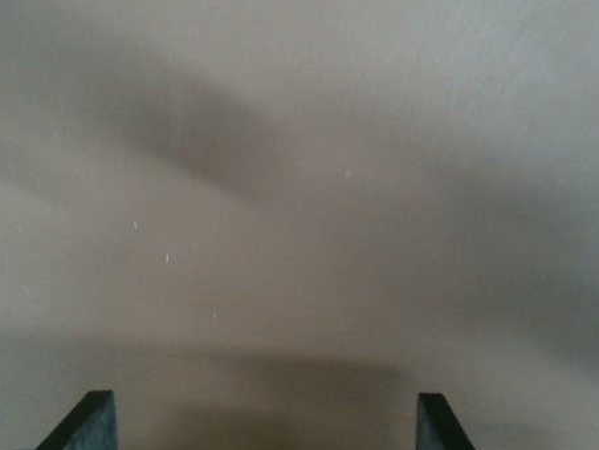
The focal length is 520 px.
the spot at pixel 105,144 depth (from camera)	25.4 centimetres
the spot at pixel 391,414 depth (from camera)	35.3 centimetres
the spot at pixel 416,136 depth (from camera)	26.0 centimetres
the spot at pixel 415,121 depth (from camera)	25.6 centimetres
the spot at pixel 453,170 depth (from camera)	27.0 centimetres
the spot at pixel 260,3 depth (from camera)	22.8 centimetres
